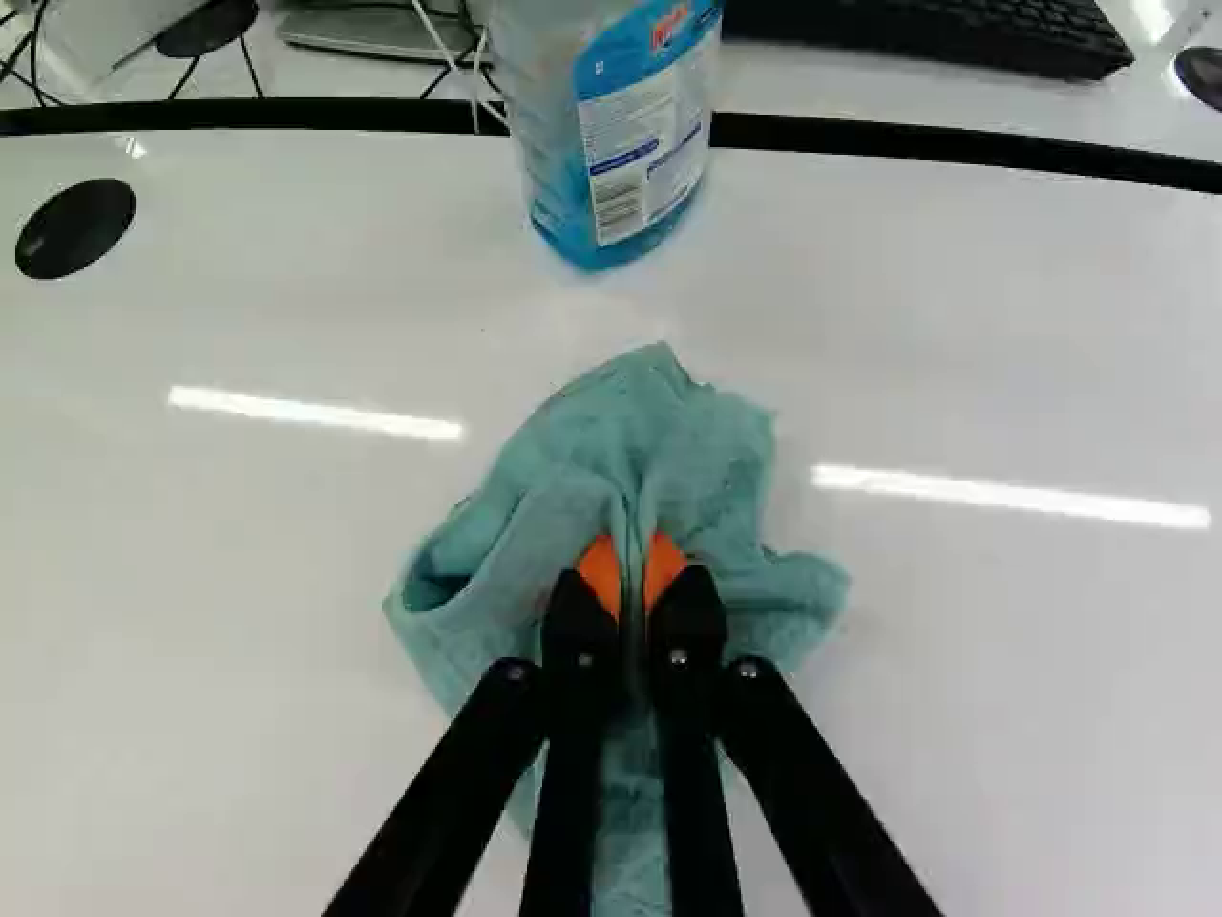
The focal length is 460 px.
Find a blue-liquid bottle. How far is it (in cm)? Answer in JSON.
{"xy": [604, 81], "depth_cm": 18.2}
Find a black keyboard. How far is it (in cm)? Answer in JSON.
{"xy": [1062, 39], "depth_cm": 29.4}
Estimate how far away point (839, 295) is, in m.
0.27
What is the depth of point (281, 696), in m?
0.20
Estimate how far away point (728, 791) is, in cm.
18.8
